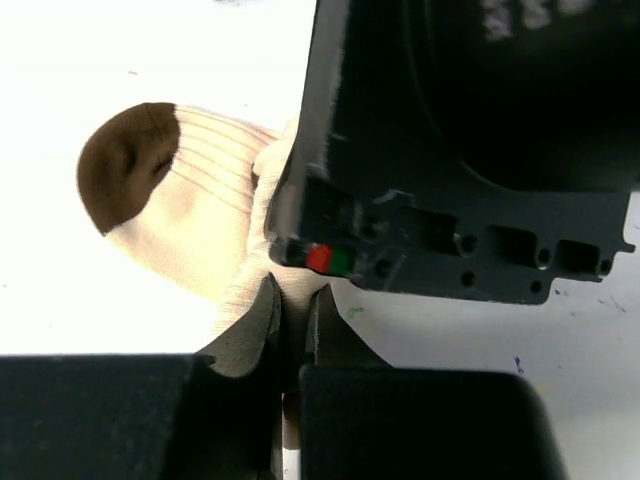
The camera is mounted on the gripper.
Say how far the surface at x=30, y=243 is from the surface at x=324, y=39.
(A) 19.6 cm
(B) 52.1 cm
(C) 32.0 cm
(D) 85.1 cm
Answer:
A
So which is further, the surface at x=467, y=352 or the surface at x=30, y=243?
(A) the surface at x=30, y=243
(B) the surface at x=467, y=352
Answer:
A
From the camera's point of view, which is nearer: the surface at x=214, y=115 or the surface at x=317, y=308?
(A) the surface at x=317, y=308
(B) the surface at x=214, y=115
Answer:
A
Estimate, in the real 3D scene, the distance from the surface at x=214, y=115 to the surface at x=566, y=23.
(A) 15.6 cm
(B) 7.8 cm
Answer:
A
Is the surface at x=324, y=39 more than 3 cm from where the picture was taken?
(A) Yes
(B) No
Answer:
A
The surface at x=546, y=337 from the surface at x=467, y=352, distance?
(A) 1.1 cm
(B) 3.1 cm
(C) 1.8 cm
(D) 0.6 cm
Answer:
B
